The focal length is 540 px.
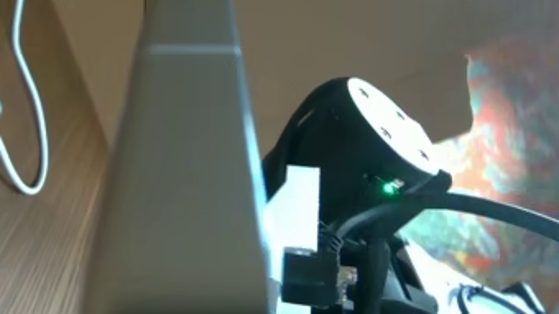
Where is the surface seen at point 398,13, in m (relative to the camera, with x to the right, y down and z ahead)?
(0.192, -0.238, 0.923)

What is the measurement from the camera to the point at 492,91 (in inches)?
103.37

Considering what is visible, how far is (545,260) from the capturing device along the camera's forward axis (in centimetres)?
306.7

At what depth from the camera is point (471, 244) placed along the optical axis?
297.3 cm

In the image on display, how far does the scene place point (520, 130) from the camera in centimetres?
272.3

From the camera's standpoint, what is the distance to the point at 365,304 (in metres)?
0.28

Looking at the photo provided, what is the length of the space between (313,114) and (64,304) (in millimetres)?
475

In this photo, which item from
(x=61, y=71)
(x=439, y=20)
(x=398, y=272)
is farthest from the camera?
(x=439, y=20)

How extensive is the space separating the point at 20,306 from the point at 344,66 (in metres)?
0.66

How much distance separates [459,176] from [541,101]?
1.615ft

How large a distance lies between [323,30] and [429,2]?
178 mm

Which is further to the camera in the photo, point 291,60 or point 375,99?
point 291,60

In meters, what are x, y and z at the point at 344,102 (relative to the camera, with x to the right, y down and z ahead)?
(0.027, -0.023, 0.237)

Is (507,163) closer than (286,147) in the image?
No

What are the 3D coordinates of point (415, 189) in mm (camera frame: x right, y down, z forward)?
(56, 14, 242)

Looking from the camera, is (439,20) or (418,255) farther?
(439,20)

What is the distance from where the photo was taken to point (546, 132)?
8.988ft

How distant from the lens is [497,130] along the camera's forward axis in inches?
106.86

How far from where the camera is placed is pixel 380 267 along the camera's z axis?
279 mm

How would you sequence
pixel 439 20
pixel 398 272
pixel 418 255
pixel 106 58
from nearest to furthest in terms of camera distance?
pixel 398 272 → pixel 418 255 → pixel 106 58 → pixel 439 20

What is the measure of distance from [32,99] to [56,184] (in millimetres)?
115

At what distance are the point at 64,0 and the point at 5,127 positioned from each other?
36.3cm

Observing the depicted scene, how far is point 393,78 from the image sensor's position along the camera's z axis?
3.192 ft
